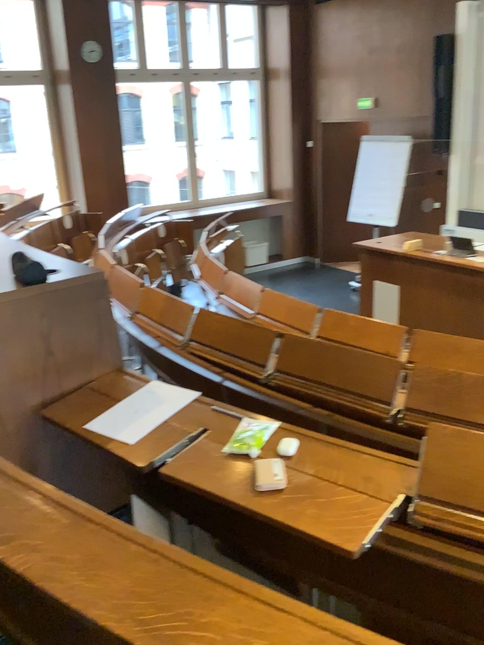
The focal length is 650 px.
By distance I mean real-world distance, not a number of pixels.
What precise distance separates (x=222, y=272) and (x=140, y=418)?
9.16 feet

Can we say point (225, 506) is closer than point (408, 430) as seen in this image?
Yes

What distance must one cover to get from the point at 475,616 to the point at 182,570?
3.57 feet

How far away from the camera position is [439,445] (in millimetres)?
1420

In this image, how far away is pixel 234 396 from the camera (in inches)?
121

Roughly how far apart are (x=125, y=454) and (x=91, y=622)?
64cm

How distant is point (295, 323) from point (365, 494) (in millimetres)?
2158

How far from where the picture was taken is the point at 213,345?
2968mm

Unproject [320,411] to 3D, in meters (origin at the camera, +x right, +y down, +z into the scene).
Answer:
(0.32, 0.36, 2.64)

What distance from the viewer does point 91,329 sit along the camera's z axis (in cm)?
217

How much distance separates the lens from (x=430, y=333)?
3189 millimetres

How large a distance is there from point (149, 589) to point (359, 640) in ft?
0.91

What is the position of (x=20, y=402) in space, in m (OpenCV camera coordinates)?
(-0.70, 0.26, 2.07)

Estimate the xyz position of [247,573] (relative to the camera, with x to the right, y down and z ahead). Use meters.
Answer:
(0.02, 0.83, 2.17)

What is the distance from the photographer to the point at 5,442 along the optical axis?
2044 millimetres

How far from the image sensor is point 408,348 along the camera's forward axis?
300 centimetres

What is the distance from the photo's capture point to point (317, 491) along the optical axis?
151cm

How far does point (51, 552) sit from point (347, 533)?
25.7 inches

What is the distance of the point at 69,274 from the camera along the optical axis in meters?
2.20
